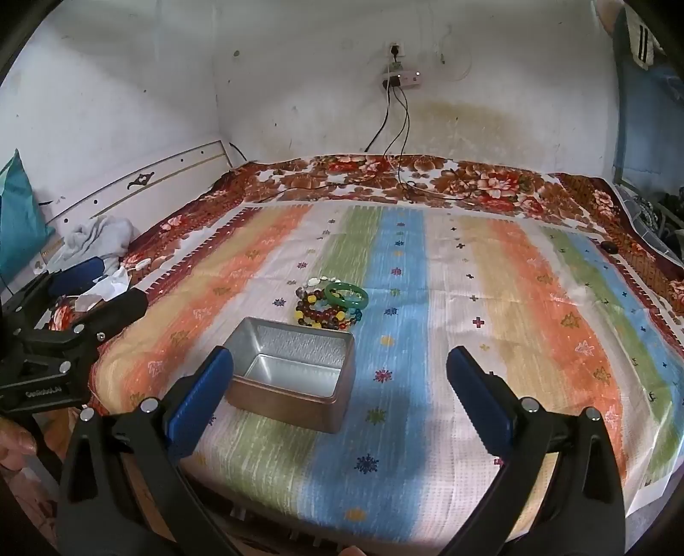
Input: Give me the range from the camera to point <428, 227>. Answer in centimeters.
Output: Approx. 65.0 cm.
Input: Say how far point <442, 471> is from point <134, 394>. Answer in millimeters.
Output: Approx. 407 mm.
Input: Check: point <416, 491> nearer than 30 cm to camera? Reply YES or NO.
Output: YES.
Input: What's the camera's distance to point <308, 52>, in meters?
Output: Approx. 0.885 m.
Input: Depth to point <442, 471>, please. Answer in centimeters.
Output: Approx. 19.0 cm.
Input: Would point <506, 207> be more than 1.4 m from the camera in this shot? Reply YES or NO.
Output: NO.
